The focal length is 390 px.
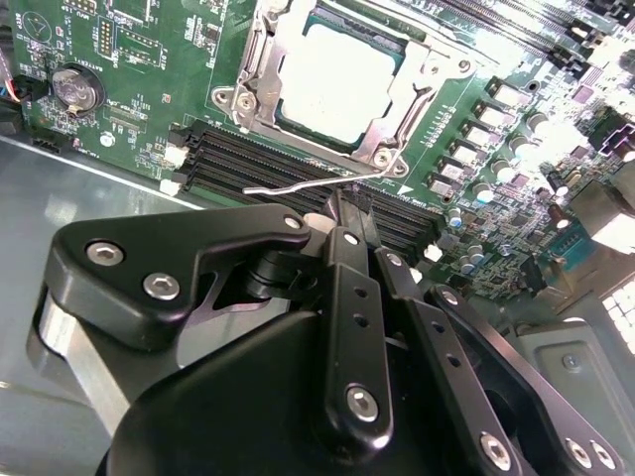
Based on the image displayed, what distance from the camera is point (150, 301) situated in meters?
0.069

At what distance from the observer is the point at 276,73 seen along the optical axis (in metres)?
0.169

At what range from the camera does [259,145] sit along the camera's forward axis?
0.651ft

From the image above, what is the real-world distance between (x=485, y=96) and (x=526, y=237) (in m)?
0.091

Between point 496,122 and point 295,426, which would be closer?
point 295,426

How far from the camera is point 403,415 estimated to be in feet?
0.246

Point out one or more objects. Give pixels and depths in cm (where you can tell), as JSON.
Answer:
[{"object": "cpu cover", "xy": [259, 81], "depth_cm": 17.4}, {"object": "thin wire locking lever", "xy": [298, 185]}, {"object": "coin battery", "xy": [79, 87], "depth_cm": 18.2}]

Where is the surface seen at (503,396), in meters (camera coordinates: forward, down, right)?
(0.096, 0.040, 0.046)

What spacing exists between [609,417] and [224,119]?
216 millimetres

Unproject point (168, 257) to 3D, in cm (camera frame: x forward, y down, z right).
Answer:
(8.0, 0.4, -3.0)

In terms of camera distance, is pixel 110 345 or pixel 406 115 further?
pixel 406 115

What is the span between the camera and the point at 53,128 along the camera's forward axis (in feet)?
0.673

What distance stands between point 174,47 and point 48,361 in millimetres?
144

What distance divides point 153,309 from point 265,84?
0.132m

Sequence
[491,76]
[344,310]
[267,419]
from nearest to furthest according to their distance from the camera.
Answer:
[267,419]
[344,310]
[491,76]

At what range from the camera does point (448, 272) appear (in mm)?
245

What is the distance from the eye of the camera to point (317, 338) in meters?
0.082

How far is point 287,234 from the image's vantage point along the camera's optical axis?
0.352ft
